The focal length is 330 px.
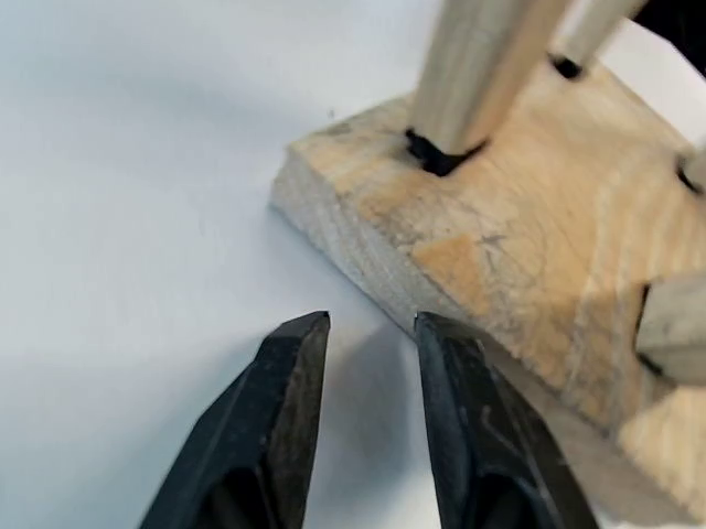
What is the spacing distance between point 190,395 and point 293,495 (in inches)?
1.65

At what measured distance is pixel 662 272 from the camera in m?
0.118

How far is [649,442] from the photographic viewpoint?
8.9 cm

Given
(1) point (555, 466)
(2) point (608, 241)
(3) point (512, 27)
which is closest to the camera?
(1) point (555, 466)

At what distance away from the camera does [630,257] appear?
11.9 cm

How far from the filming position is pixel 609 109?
0.187 metres

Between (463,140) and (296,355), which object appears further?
(463,140)

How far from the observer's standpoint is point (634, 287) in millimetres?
111

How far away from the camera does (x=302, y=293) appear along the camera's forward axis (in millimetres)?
112

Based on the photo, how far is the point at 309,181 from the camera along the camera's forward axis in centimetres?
9.9

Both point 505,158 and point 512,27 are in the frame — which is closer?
point 512,27

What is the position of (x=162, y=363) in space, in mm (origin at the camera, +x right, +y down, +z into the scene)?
(-54, 20, 90)

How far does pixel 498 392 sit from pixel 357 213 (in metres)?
0.061

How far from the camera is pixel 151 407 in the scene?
8.5 centimetres

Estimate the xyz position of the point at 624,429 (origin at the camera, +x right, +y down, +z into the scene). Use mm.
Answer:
(70, 37, 89)

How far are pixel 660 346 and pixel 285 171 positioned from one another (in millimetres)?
120

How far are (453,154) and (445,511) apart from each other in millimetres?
97

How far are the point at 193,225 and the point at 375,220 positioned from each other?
0.061 metres

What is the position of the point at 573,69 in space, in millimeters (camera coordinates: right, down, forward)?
(119, -125, 189)

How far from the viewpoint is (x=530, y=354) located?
85mm

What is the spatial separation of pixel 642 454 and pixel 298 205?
0.403 feet

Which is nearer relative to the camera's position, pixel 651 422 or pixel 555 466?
pixel 555 466

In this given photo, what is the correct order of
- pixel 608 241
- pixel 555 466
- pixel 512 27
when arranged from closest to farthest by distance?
pixel 555 466
pixel 512 27
pixel 608 241
